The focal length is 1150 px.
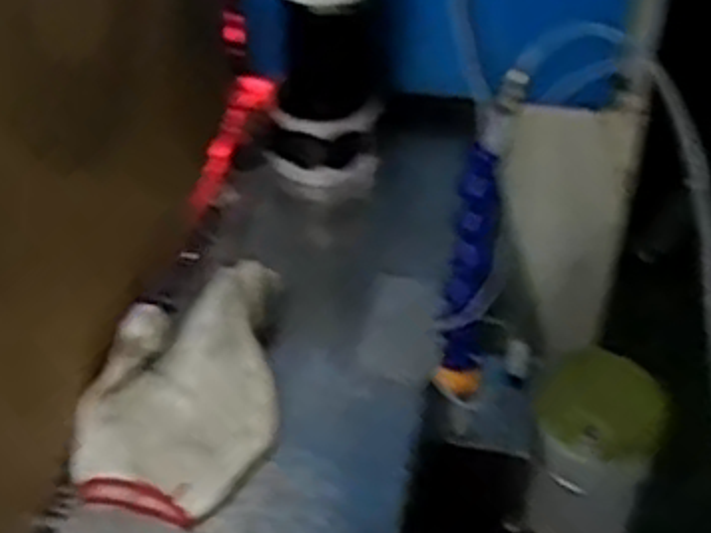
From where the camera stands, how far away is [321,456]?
0.68m

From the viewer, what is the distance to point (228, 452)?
0.67 meters

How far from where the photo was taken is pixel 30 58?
59.7cm

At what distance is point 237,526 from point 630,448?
0.25 m

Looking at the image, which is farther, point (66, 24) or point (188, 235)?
point (188, 235)

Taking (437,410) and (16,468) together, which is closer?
(16,468)

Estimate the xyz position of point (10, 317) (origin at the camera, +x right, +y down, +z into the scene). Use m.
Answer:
(-0.177, 0.026, 0.578)

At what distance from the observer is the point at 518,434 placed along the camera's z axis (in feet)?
2.54

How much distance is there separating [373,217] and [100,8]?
0.925 feet

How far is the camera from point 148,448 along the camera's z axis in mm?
669

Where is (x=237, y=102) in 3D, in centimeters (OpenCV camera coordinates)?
(-9.2, -12.8, 89.8)

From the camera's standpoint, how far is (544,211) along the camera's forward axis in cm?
95.7

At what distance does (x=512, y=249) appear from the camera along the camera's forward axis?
981mm

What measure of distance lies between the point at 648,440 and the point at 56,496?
0.36m

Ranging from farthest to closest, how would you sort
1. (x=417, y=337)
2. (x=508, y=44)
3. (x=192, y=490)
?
(x=508, y=44)
(x=417, y=337)
(x=192, y=490)

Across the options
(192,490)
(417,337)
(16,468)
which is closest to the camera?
(16,468)

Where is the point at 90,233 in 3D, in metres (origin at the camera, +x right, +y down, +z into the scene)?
(-0.155, -0.019, 0.663)

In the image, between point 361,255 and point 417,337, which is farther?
point 361,255

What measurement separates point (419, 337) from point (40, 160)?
0.27 meters

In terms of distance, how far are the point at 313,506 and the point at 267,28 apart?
383mm

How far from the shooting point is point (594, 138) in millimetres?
917

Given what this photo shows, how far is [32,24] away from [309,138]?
29.4cm

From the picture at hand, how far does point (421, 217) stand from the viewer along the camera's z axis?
87.1 centimetres
